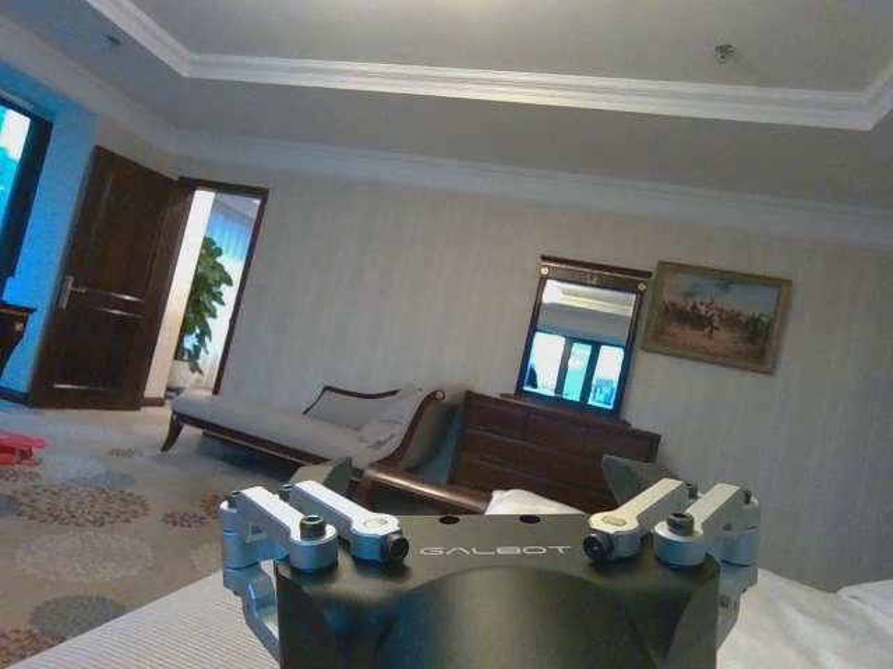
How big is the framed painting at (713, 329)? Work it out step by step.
Physical span: about 58.9 cm
Opposite edges: (708, 362), (723, 271)
Apparent span = sqrt((723 - 708)^2 + (362 - 271)^2) = 92 px
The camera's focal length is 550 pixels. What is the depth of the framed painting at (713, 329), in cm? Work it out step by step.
Depth = focal length * physical span / apparent span = 550 * 58.9 / 92 = 352.1 cm
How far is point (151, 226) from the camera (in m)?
4.410
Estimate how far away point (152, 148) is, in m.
4.419
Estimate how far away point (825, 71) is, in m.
2.369
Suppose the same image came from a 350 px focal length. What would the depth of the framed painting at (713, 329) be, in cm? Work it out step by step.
Depth = focal length * physical span / apparent span = 350 * 58.9 / 92 = 224.1 cm
